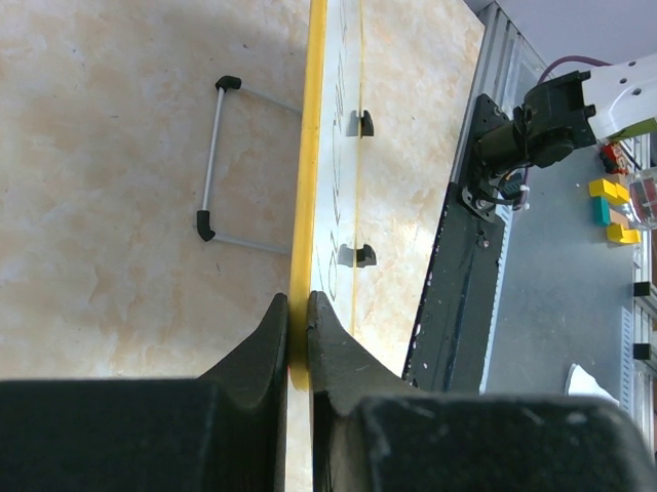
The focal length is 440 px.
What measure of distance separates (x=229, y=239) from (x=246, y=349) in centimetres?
29.0

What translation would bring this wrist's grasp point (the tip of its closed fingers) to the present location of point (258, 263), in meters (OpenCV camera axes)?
(-0.053, -0.003, 0.241)

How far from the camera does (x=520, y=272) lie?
2.109 ft

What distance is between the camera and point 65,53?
0.322 m

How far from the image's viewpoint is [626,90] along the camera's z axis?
1.569 feet

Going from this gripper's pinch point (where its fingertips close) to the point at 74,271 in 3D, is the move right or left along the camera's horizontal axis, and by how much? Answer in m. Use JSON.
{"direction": "left", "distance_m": 0.169}

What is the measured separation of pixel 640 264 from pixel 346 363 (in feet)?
3.353

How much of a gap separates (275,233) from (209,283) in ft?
0.265

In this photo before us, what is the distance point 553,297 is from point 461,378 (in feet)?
0.849

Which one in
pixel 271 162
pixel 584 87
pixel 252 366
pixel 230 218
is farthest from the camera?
pixel 584 87

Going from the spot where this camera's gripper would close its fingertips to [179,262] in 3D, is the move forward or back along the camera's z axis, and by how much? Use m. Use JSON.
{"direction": "forward", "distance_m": 0.197}

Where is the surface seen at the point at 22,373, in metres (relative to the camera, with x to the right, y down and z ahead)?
(-0.196, 0.082, 0.269)

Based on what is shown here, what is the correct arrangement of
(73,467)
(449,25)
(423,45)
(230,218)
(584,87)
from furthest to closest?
1. (449,25)
2. (423,45)
3. (584,87)
4. (230,218)
5. (73,467)

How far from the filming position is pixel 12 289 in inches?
10.80

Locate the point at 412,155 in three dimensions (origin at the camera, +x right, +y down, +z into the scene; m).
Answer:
(0.102, -0.112, 0.552)

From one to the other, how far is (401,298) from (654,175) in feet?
2.251

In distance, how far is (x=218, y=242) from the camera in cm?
37.0

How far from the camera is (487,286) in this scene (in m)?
0.585

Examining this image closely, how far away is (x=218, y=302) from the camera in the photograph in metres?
0.360

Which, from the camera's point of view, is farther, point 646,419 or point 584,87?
point 646,419

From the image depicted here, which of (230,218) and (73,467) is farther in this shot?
(230,218)

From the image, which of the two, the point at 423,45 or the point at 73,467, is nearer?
the point at 73,467

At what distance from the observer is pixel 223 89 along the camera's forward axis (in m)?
0.399

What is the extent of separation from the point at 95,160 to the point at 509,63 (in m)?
0.687

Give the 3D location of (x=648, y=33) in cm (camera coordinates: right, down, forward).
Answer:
(52.5, -35.1, 75.7)

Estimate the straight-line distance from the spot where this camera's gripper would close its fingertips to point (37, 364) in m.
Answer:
0.227

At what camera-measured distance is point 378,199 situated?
0.501 meters
